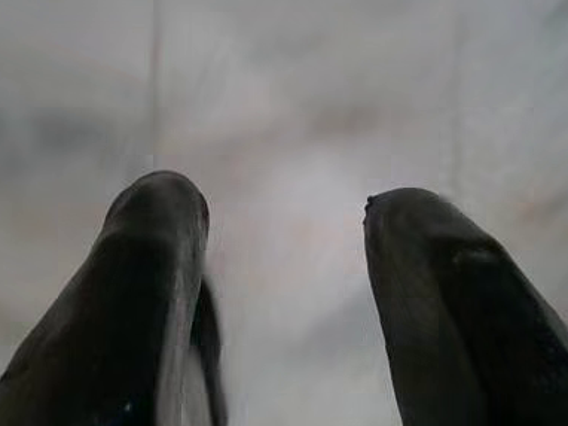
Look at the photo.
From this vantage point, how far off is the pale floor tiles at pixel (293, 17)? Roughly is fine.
64 centimetres
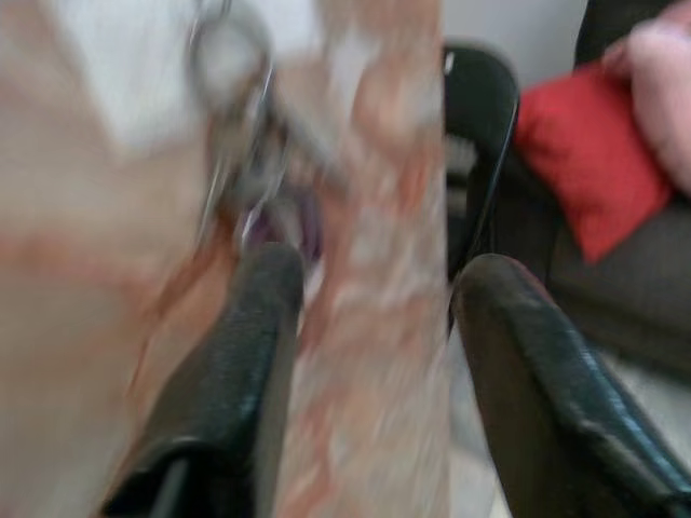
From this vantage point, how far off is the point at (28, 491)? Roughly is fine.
13 centimetres
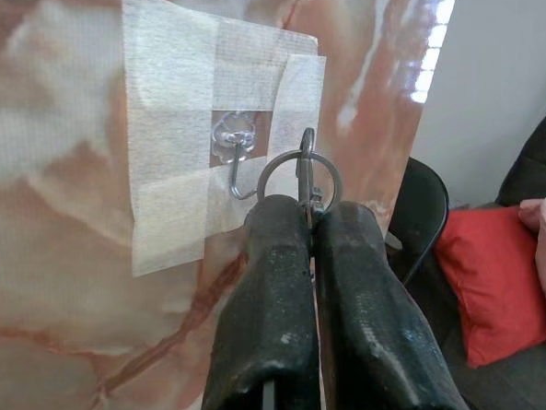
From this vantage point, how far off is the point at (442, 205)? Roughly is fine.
82 centimetres
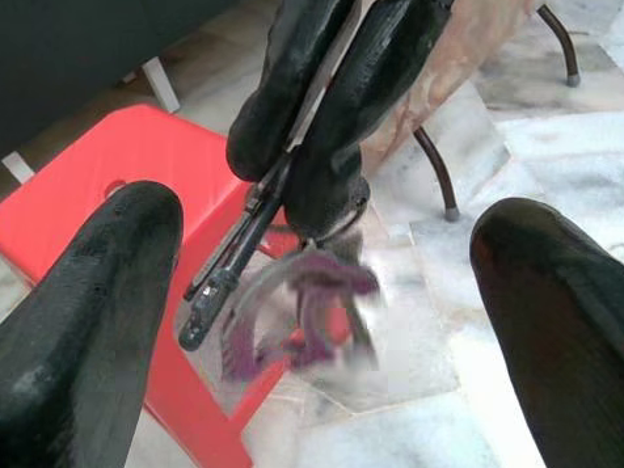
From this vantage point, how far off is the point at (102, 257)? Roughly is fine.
7 centimetres
